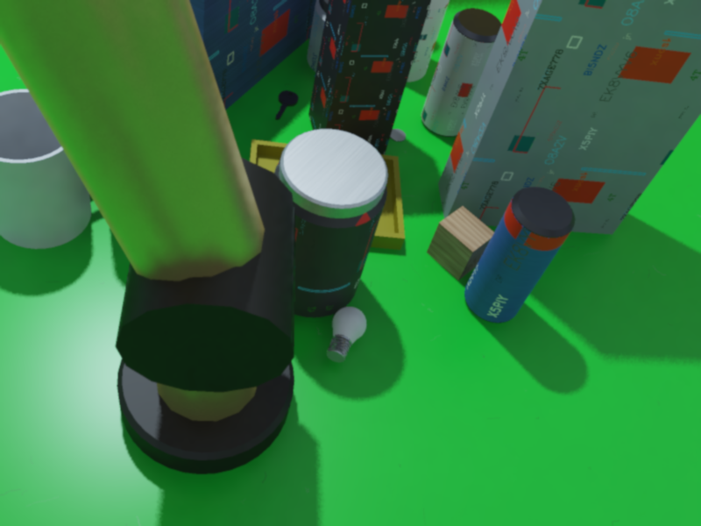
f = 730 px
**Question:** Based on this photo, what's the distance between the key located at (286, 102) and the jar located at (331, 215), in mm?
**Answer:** around 306 mm

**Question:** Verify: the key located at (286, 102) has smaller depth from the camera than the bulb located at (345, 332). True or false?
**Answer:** false

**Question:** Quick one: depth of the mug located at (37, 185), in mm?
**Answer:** around 576 mm

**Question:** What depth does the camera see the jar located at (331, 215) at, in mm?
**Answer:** around 533 mm

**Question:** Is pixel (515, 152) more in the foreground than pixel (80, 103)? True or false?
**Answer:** false

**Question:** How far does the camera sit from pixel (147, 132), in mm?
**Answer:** around 310 mm

